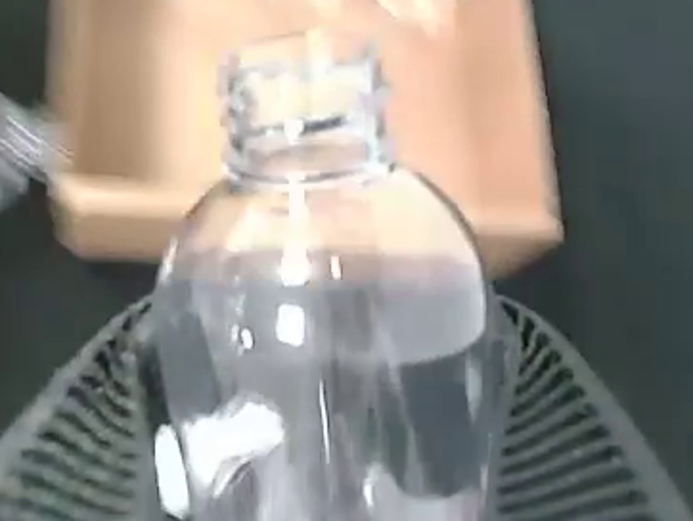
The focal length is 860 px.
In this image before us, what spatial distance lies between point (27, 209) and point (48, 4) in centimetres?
7.5

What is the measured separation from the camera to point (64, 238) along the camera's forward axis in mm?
280

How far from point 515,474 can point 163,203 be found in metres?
0.170

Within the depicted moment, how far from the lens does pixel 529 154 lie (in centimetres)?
27.6

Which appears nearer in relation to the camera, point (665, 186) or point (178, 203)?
point (178, 203)

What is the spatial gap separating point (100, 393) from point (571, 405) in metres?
0.057

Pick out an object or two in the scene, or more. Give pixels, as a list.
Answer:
- open bottle [303,226]

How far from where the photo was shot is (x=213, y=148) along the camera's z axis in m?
0.301

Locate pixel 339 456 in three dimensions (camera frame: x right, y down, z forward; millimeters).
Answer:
(-1, 24, 109)

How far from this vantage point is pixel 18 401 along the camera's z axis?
269mm

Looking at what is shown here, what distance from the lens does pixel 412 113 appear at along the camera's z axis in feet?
1.049

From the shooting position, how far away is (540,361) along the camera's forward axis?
11.2 centimetres

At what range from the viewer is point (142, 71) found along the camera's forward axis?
0.300m

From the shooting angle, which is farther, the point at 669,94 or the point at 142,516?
the point at 669,94

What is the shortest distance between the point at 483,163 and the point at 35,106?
0.509 feet

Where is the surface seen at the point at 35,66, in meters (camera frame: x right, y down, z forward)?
(-0.106, -0.066, 0.297)

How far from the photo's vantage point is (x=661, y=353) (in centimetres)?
32.2

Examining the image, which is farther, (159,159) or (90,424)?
(159,159)
